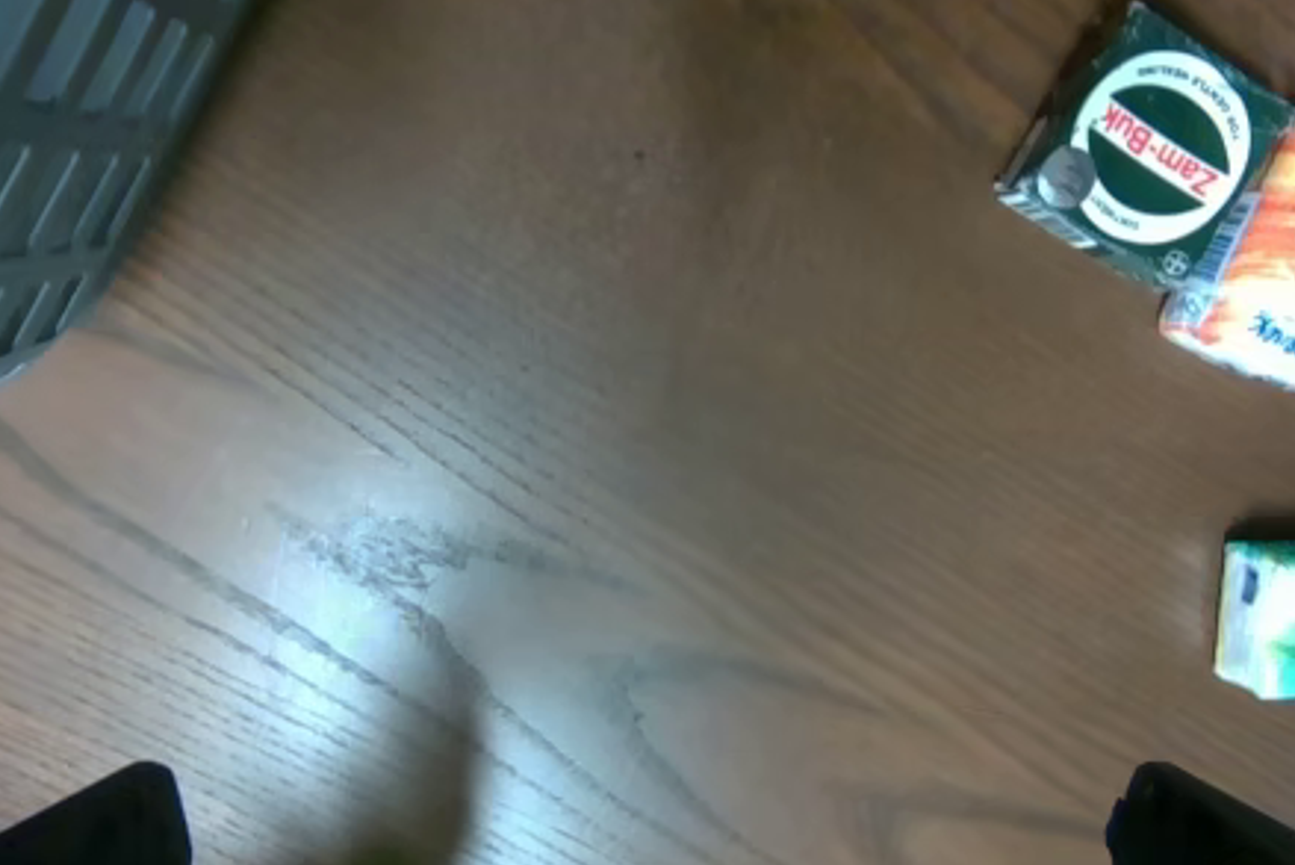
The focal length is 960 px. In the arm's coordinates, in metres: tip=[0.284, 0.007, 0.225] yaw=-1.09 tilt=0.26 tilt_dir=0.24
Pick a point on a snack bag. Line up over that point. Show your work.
Snack bag: pixel (1272, 314)
Spot straight below the gripper: (595, 442)
Gap right in the image ≈ 0.210 m
Gap up in the image ≈ 0.046 m
Image right, in the arm's axes = (cos(yaw), sin(yaw)) = (cos(-1.09), sin(-1.09)) = (0.462, -0.887)
Image up, in the arm's axes = (-sin(yaw), cos(yaw)) = (0.887, 0.462)
Move = gap right * image right + gap up * image up = 0.210 * (0.462, -0.887) + 0.046 * (0.887, 0.462) = (0.138, -0.165) m
New position = tip + move = (0.284, 0.007) + (0.138, -0.165) = (0.422, -0.158) m
Distance to move = sqrt(0.138^2 + (-0.165)^2) = 0.215 m
Lined up to begin with (within 0.02 m)? 0.215 >= 0.02, so no
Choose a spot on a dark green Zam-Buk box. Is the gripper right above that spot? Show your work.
Dark green Zam-Buk box: pixel (1148, 143)
Spot straight below the gripper: (595, 442)
Gap right in the image ≈ 0.166 m
Gap up in the image ≈ 0.096 m
Image right, in the arm's axes = (cos(yaw), sin(yaw)) = (cos(-1.09), sin(-1.09)) = (0.462, -0.887)
Image up, in the arm's axes = (-sin(yaw), cos(yaw)) = (0.887, 0.462)
Move = gap right * image right + gap up * image up = 0.166 * (0.462, -0.887) + 0.096 * (0.887, 0.462) = (0.162, -0.103) m
New position = tip + move = (0.284, 0.007) + (0.162, -0.103) = (0.446, -0.096) m
Distance to move = sqrt(0.162^2 + (-0.103)^2) = 0.192 m
Lined up (within 0.02 m)? 0.192 >= 0.02, so no
